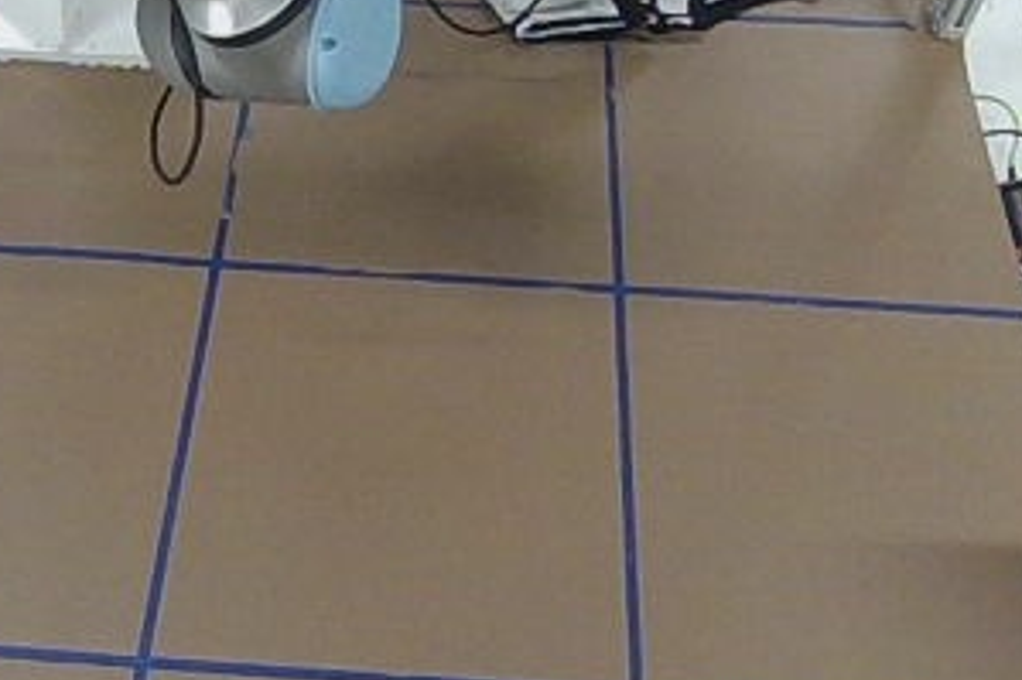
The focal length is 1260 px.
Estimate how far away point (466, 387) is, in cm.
117.2
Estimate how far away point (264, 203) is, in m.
1.298
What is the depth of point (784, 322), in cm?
121.9
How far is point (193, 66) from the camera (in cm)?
94.2
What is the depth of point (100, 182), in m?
1.312
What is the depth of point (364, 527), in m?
1.090
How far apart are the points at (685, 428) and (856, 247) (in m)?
0.289
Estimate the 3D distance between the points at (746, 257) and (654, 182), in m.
0.127
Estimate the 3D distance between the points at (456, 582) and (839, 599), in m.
0.321
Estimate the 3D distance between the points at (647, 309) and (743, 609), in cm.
30.7
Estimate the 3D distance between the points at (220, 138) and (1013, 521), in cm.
84.8
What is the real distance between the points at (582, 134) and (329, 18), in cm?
55.1
